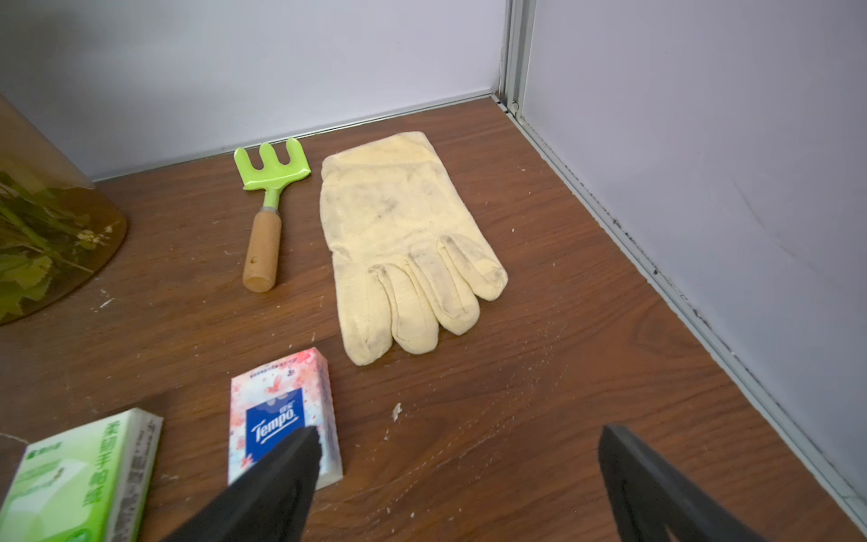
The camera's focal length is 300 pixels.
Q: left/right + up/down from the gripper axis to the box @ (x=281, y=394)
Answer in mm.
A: You'd move 108 mm left and 60 mm down.
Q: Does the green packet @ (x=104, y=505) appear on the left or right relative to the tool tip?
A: Left!
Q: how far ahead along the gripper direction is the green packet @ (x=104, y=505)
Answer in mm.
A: 29 mm or so.
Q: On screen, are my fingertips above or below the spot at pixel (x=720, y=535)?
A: The fingertips appear above the spot at pixel (x=720, y=535) in the picture.
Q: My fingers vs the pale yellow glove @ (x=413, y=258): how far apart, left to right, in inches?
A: Just about 1.3 in left.
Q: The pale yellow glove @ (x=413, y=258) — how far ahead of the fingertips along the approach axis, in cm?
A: 18.6 cm ahead.
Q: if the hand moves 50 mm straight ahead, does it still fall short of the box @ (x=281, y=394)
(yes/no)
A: yes
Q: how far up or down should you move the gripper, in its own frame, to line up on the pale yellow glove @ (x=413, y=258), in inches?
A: Move 0.9 in down.
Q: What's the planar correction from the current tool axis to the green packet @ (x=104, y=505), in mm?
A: It's 186 mm left and 86 mm down.
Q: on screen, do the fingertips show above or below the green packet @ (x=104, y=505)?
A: The fingertips appear above the green packet @ (x=104, y=505) in the image.
